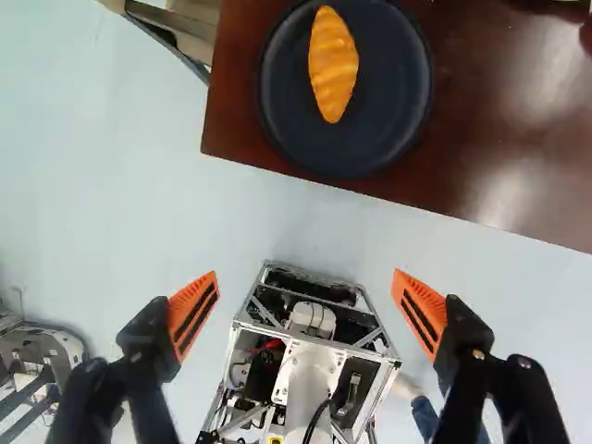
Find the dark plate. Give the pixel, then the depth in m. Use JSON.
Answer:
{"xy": [388, 111], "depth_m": 0.345}

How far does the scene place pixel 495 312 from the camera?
1221 millimetres

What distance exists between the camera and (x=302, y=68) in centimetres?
33.3

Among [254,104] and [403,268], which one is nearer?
[254,104]

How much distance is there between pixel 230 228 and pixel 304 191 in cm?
41.8

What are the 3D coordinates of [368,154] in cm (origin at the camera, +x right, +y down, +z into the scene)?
(10.2, -12.2, 35.3)

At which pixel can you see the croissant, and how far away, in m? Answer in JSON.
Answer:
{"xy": [334, 65], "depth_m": 0.292}

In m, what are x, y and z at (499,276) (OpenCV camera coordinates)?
(1.031, 0.244, 1.162)

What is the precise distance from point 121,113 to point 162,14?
77.8 cm

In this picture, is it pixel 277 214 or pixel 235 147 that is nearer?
pixel 235 147

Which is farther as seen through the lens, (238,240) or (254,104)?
(238,240)

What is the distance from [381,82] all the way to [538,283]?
1518 mm

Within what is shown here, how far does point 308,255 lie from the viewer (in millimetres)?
1146

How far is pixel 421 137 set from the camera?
35.7cm

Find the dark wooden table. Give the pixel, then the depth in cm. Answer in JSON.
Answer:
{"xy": [453, 139], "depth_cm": 35.6}

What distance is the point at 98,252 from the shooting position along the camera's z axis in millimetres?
1183

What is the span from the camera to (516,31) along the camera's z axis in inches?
12.54

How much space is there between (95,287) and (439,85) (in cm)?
176.3

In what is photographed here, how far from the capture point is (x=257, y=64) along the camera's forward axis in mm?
322

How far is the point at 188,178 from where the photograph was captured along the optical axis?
1057 mm
